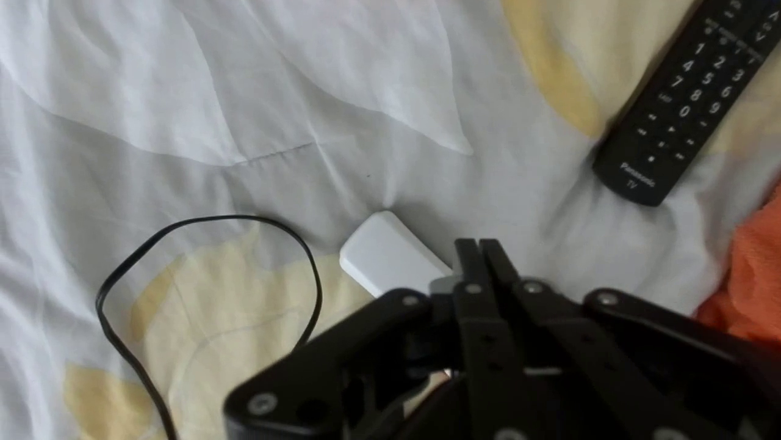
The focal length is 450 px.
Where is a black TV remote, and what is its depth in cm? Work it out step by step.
Pixel: (678, 110)
Edge pixels: (656, 66), (724, 116)
Size in the image = sqrt((724 - 656)^2 + (116 - 66)^2) = 84 px
Real size ≈ 5.1 cm
Depth = focal length * real size / size in the image = 450 * 5.1 / 84 = 27.3 cm
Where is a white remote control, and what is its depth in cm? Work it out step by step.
Pixel: (391, 254)
Edge pixels: (366, 289), (416, 238)
Size in the image = sqrt((416 - 366)^2 + (289 - 238)^2) = 71 px
Real size ≈ 4.4 cm
Depth = focal length * real size / size in the image = 450 * 4.4 / 71 = 27.9 cm
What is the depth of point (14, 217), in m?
0.281
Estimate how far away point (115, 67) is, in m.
0.262
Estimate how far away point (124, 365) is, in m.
0.307
